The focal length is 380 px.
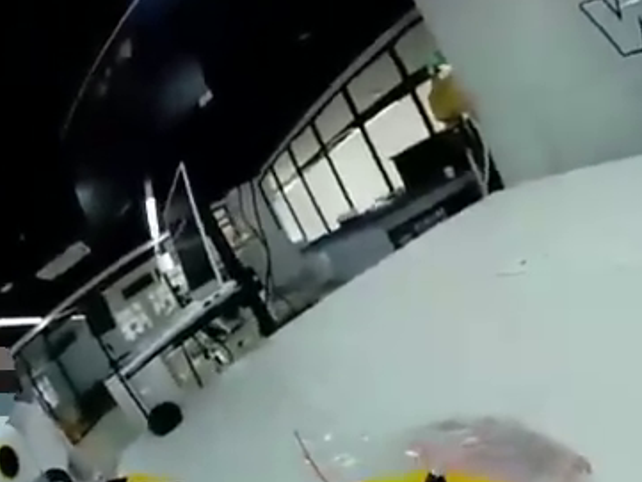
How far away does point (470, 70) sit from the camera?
242.4cm

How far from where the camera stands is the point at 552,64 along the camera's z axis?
199.0 centimetres

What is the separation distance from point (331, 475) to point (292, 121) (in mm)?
5501

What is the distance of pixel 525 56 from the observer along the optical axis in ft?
6.881

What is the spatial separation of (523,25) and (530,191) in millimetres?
2006

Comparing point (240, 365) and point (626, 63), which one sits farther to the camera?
point (626, 63)

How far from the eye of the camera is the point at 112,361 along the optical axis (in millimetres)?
3115

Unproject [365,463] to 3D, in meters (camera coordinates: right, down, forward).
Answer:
(0.024, 0.154, 0.227)

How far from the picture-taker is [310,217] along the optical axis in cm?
603.9

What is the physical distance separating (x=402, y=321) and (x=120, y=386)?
3.786 meters

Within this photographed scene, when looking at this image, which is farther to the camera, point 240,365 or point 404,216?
point 404,216

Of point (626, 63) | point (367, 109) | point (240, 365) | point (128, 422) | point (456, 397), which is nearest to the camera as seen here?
point (456, 397)

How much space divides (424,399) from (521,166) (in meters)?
2.618

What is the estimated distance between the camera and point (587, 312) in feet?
0.786

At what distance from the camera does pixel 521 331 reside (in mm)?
272

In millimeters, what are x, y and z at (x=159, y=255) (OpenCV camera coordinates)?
(-2839, 143, 6084)

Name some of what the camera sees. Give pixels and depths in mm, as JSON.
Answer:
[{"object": "bag", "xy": [493, 456], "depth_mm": 162}]

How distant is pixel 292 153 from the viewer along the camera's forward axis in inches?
229.80
